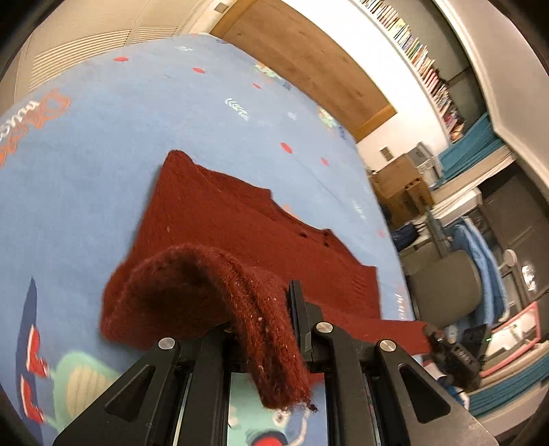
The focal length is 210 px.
depth of pixel column 252, row 56

121.2 cm

Does the wooden headboard at column 309, row 58 appear closer to the camera than the grey chair at column 443, row 292 in this picture?

no

Say the depth of pixel column 114, row 114.

26.5 cm

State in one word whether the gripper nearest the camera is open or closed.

Closed

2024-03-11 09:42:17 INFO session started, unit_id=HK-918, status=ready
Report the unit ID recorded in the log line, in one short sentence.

The unit ID is HK-918.

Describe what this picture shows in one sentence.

A dark red garment is being handled by black grippers on a bed with a patterned light blue sheet, with a bookshelf and room clutter in the background.

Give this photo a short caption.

Folding a dark red garment

